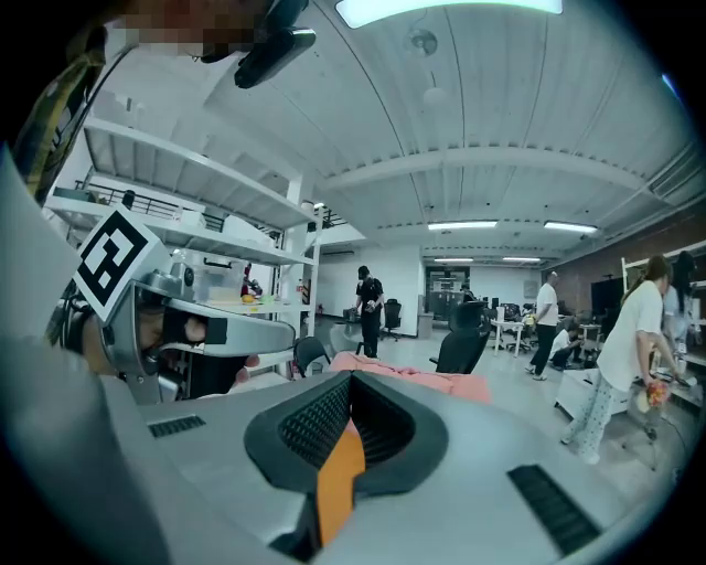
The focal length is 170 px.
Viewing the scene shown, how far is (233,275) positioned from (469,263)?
18.431ft

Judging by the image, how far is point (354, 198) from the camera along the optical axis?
2847 millimetres

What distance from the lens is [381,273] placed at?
16.686ft

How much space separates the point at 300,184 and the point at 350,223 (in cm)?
164.8

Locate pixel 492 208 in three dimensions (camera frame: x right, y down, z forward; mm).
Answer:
(2587, -1514, 2417)

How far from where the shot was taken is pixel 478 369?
2402 mm

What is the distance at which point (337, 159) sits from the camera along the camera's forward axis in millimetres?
1907

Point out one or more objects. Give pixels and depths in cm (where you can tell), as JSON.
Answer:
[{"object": "orange cushion", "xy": [339, 484]}, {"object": "black office chair", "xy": [460, 337], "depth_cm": 71.7}]

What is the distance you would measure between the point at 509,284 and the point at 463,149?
4444 millimetres

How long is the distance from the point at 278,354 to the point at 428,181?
115.30 inches

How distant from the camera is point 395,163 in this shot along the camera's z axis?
1791 millimetres

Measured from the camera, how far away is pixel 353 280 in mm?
5378

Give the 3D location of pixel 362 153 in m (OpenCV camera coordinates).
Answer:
(0.095, -1.725, 1.790)

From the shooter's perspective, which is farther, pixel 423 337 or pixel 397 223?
pixel 423 337

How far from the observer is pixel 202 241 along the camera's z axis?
793mm

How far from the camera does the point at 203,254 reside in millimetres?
724

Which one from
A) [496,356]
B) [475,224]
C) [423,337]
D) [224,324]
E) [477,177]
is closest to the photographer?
[224,324]

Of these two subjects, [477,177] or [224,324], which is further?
[477,177]
